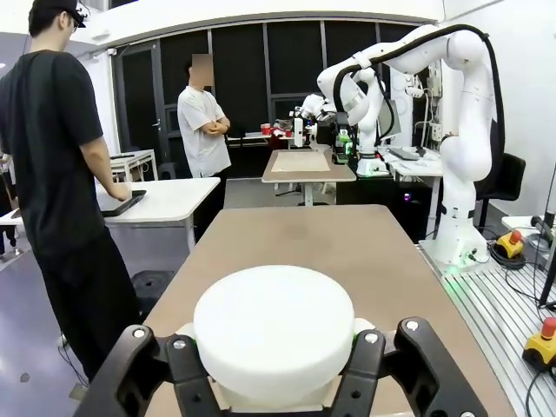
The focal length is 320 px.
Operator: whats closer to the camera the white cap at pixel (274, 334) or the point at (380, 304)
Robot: the white cap at pixel (274, 334)
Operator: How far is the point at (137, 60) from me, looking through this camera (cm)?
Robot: That's 440.6 centimetres.
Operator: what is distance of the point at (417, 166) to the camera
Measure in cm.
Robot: Maybe 201.6 centimetres.
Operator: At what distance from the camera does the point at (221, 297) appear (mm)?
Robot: 110 millimetres or so.
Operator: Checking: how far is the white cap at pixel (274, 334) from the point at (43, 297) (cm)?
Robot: Around 285.4 centimetres.
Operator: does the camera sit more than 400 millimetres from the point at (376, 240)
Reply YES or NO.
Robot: YES
